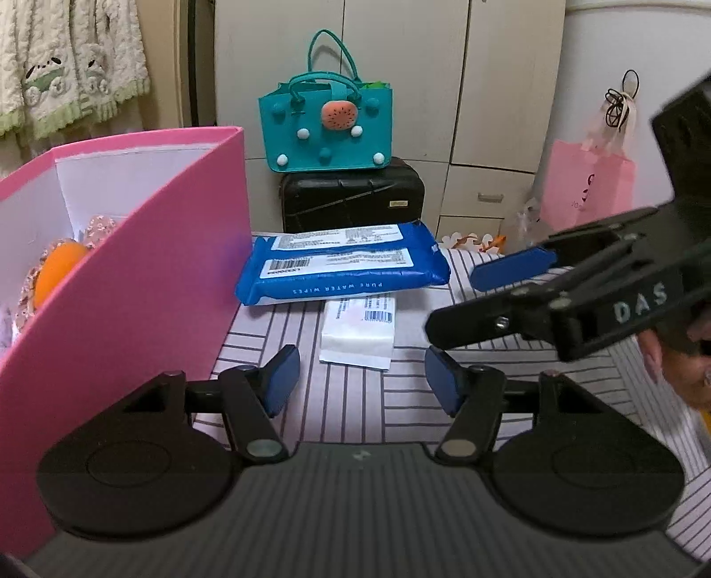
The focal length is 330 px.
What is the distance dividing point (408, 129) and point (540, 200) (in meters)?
0.503

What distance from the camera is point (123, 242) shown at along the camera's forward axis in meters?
0.084

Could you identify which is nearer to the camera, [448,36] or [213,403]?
[213,403]

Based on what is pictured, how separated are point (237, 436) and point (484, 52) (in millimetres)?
1025

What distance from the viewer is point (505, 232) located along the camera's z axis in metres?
1.073

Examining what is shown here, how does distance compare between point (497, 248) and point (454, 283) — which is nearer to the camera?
point (454, 283)

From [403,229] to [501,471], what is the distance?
0.634 ft

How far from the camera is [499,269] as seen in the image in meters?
0.190

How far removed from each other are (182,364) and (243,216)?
0.105m

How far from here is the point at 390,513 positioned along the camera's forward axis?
4.0cm

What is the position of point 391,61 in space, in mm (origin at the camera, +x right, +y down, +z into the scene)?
(87, -568, 751)

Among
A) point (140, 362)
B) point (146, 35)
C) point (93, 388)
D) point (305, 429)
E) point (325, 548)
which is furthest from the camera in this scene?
point (146, 35)

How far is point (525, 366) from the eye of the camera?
0.599 feet

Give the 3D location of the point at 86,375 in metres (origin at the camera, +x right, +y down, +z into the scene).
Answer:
(-0.076, 0.028, 0.066)

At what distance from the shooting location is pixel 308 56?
0.697 metres

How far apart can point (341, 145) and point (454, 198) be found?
478mm

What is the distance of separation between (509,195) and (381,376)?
1055 mm

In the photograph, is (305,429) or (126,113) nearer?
(305,429)

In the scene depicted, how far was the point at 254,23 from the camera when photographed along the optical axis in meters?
0.642

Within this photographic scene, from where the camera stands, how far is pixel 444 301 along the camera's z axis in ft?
0.753

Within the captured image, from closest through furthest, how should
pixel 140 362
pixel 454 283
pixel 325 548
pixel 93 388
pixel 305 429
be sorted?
pixel 325 548 < pixel 93 388 < pixel 140 362 < pixel 305 429 < pixel 454 283

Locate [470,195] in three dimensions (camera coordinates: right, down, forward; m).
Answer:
(0.368, -0.260, 1.028)

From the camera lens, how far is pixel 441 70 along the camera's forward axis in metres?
0.773
